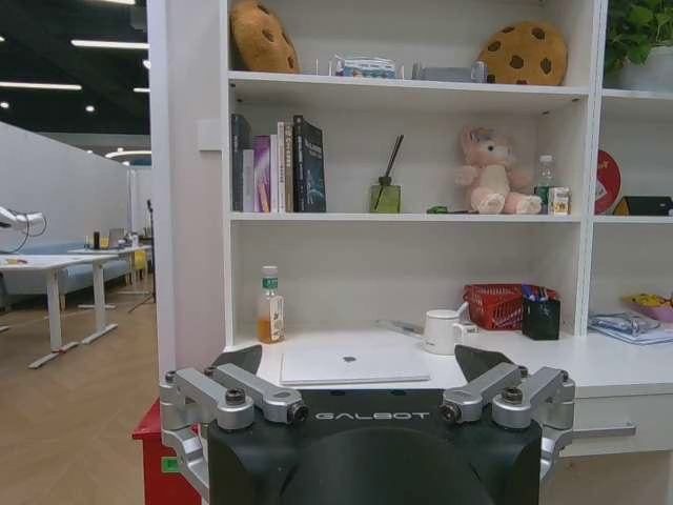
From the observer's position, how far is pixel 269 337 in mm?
1096

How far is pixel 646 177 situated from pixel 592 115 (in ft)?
1.589

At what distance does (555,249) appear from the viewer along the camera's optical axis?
1271 mm

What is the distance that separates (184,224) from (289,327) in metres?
0.453

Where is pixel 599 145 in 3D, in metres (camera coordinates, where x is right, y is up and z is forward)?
(0.885, 0.383, 1.388)

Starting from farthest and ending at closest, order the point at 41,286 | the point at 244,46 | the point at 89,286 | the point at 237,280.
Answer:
the point at 89,286 → the point at 41,286 → the point at 237,280 → the point at 244,46

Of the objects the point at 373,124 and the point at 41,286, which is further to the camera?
the point at 41,286

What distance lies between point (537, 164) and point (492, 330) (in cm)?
57.2

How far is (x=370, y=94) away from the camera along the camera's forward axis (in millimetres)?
1122

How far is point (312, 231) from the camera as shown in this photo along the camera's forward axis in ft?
4.299

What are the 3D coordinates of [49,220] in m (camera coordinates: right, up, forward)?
(-3.189, 0.428, 4.547)

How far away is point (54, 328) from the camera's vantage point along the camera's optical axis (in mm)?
3216

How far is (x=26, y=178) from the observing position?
185.58 inches

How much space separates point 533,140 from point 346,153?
0.626m

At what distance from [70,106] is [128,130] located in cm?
93.4

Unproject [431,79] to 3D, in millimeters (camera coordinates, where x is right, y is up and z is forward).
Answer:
(257, 492, 1130)

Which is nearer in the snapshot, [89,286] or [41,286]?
[41,286]

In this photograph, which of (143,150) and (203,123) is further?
(143,150)

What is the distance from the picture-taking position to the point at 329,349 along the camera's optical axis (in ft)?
3.339

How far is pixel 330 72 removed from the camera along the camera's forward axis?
114.3cm

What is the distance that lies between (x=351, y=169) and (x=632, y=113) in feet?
2.957

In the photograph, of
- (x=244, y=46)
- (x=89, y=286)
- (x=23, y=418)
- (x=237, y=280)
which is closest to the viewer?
(x=244, y=46)

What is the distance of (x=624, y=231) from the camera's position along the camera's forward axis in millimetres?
1335
